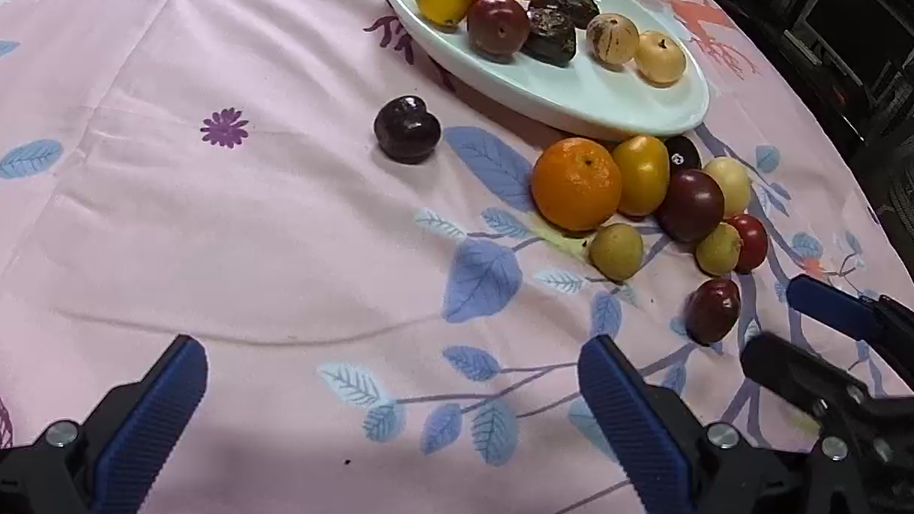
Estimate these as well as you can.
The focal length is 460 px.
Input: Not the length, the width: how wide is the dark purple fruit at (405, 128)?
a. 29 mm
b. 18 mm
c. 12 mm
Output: a
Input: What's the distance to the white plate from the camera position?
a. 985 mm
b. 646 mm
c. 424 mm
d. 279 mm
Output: d
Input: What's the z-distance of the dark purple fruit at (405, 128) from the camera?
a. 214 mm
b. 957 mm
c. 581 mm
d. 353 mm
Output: a
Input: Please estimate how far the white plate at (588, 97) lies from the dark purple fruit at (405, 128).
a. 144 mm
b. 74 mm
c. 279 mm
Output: a
